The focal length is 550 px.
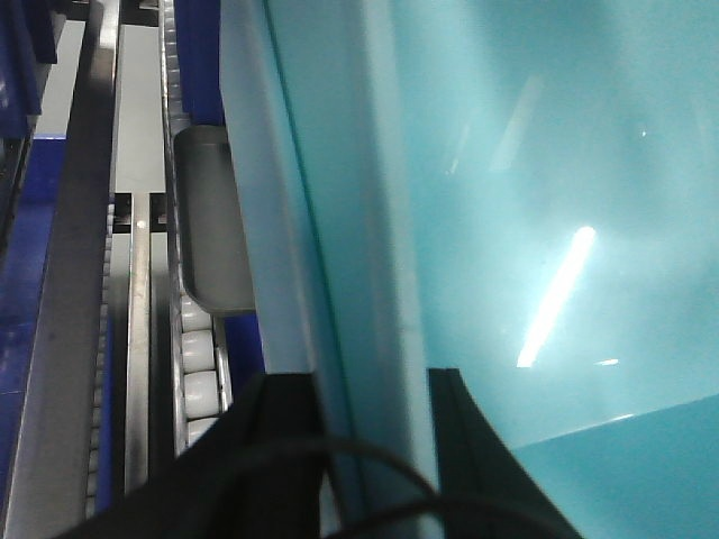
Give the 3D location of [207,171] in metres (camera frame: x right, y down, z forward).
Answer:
(-0.135, -0.072, 0.544)

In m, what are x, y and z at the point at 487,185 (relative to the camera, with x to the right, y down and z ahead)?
(0.055, -0.023, 0.216)

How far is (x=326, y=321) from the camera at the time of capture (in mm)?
101

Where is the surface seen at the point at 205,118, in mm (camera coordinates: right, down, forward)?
(-140, -125, 553)

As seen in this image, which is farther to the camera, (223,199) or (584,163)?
(223,199)

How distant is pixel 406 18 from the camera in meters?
0.210

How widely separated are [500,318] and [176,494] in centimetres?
16.1

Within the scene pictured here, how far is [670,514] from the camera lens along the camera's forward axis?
196 mm

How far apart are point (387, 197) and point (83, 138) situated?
50.2 cm

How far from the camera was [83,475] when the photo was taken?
1.018 ft

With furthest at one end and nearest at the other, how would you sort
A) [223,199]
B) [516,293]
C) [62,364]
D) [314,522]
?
[223,199], [62,364], [516,293], [314,522]

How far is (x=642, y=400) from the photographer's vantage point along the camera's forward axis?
0.740ft

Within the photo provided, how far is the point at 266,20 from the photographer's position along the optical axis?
11.8 cm

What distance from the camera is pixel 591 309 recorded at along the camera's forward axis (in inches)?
8.63

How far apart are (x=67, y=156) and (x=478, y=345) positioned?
1.400 feet

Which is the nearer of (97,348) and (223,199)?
(97,348)

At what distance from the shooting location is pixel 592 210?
22.0cm

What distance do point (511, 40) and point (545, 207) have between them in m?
0.065

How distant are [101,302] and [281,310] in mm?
309

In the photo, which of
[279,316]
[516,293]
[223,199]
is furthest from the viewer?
[223,199]

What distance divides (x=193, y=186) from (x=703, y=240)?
1.382ft

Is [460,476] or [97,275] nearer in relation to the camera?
[460,476]

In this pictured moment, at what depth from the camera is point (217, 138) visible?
56.3cm
